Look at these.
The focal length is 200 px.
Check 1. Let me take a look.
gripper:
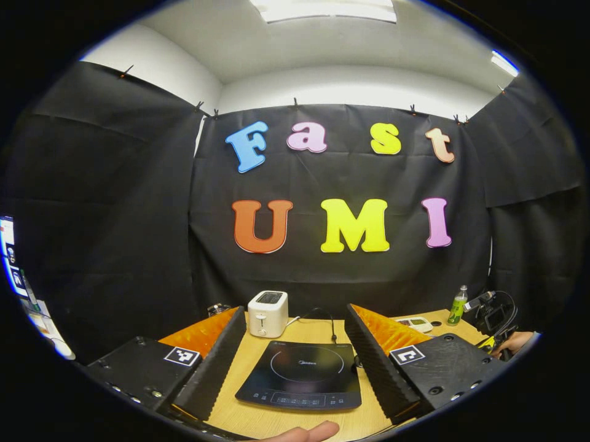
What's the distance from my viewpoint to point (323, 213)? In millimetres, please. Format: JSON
{"answer_mm": 1016}
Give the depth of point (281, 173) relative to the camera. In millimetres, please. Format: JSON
{"answer_mm": 1052}
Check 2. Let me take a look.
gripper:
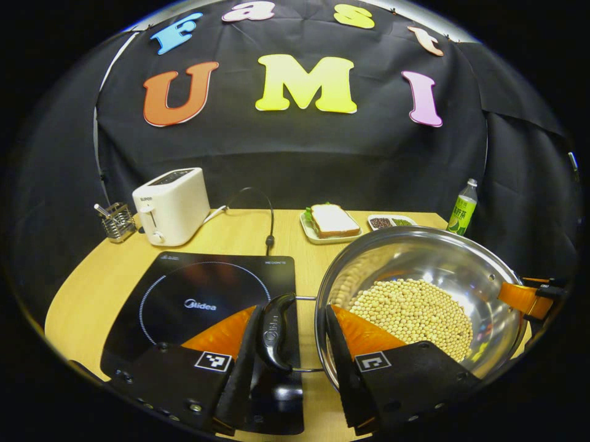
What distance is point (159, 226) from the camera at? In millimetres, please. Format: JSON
{"answer_mm": 374}
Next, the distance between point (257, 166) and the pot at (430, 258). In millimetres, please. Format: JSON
{"answer_mm": 628}
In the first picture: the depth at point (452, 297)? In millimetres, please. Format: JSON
{"answer_mm": 790}
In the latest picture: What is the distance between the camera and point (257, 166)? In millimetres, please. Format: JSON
{"answer_mm": 679}
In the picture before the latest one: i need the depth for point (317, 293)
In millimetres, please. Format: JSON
{"answer_mm": 938}
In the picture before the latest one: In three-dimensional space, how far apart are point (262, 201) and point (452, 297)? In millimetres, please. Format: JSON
{"answer_mm": 1298}
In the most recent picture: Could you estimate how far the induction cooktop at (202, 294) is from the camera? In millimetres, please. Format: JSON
{"answer_mm": 242}
